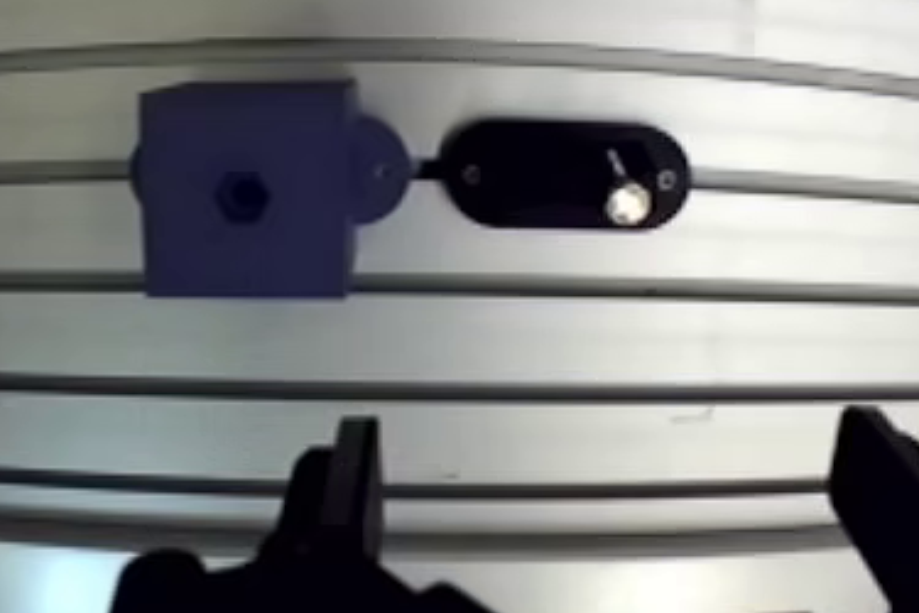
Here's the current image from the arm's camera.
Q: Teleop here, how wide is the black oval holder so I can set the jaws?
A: 4.6 cm
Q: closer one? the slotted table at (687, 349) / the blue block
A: The blue block
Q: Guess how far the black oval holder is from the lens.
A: 38.6 cm
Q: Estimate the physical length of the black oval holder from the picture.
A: 11.6 cm
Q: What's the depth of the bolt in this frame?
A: 34.8 cm
